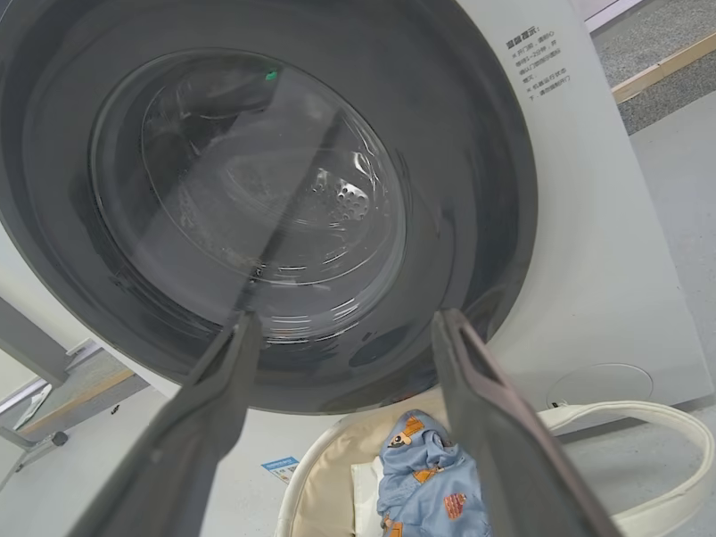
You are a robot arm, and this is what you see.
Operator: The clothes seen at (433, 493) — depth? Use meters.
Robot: 0.384 meters.
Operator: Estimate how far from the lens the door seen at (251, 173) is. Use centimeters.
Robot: Approximately 40.2 centimeters.
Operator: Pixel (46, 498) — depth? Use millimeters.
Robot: About 1341 millimeters.
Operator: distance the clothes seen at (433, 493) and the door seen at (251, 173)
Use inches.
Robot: I get 12.8 inches.
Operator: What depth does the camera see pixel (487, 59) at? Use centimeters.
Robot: 25.2 centimeters from the camera.
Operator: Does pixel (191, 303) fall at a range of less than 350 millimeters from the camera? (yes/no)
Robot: No.
